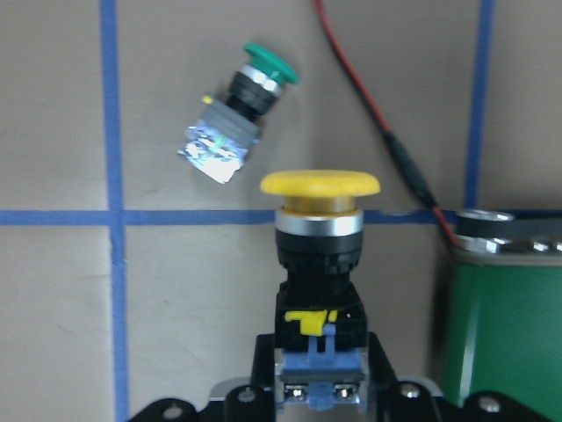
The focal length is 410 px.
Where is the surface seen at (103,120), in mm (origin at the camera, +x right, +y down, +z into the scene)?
(-114, -59, 258)

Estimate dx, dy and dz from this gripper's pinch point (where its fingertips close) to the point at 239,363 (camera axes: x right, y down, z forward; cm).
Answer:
(-4.3, 4.9, 12.6)

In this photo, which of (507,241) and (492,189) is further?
(492,189)

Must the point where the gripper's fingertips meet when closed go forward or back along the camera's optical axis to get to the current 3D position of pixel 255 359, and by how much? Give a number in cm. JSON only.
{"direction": "back", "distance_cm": 2.3}

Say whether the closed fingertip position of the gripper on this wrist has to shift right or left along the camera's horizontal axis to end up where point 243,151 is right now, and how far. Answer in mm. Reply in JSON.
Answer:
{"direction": "left", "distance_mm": 36}

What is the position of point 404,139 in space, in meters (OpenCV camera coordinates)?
(0.081, -0.049, 0.274)

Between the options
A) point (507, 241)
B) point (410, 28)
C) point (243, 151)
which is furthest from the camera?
point (410, 28)

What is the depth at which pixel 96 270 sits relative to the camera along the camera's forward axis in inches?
10.63

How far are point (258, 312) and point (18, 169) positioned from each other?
0.181 metres

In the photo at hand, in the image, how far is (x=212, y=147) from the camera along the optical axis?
0.239 metres

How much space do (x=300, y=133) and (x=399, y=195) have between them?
0.263 ft

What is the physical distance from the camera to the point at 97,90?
25.5 cm

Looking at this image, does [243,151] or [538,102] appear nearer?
[243,151]

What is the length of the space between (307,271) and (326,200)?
22 millimetres

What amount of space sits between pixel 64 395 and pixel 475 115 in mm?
340

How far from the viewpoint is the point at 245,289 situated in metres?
0.280

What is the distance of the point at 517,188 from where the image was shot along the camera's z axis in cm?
28.5

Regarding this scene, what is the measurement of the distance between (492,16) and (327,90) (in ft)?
0.391

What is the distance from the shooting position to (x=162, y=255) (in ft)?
0.893

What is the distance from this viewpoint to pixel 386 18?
26.2 cm

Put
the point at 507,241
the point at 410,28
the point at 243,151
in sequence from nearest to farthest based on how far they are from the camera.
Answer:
the point at 507,241
the point at 243,151
the point at 410,28

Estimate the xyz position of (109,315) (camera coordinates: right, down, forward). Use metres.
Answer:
(-0.117, 0.069, 0.275)

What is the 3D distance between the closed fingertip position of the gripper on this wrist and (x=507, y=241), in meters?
0.125

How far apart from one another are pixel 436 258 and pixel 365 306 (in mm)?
60

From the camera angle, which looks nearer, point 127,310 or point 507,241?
point 507,241

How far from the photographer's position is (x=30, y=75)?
0.251m

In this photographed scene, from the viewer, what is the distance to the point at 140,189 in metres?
0.266
